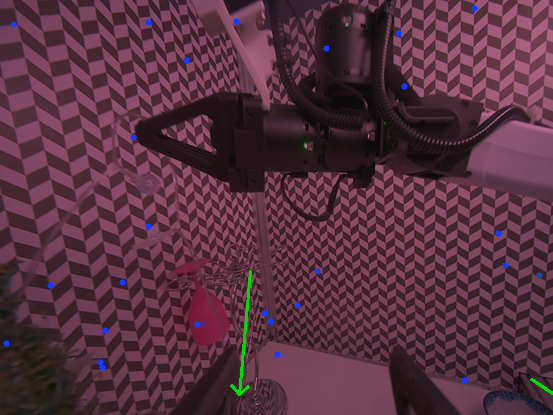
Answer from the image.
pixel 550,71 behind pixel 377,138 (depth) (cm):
22
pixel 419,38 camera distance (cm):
53
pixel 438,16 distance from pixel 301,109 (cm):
56
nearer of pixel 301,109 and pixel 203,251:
pixel 301,109
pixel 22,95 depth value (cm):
38
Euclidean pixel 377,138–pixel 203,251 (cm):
53
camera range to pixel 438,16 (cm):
51
